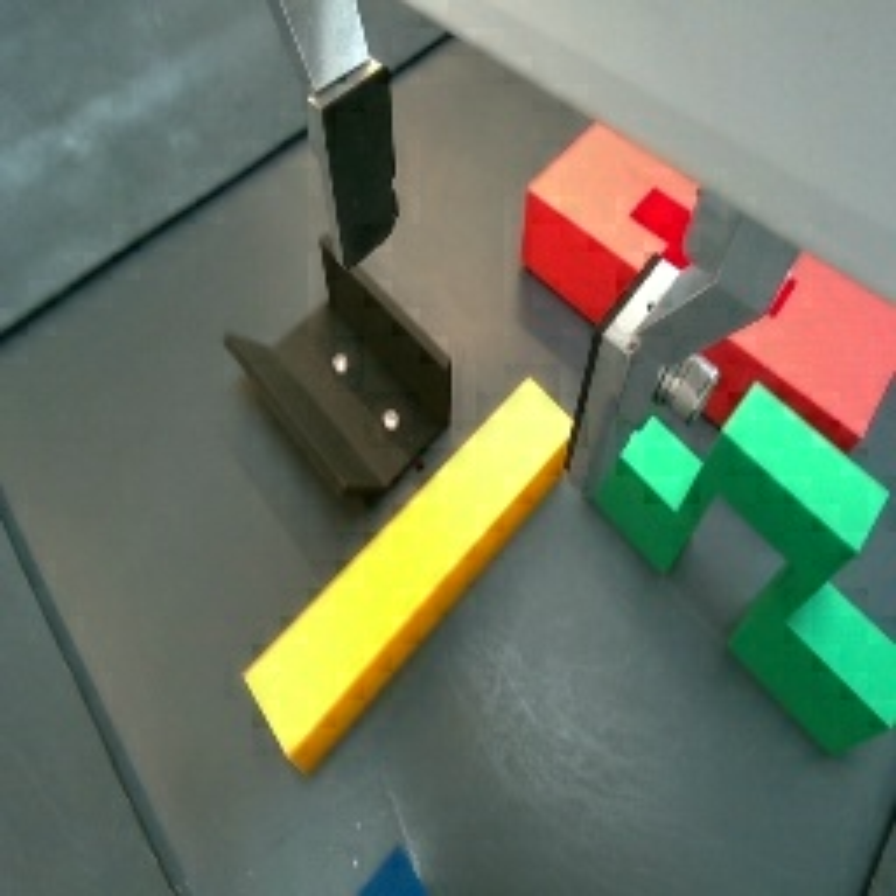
Can you estimate how wide the yellow bar actually is? Tell me briefly.
Around 51 millimetres across.
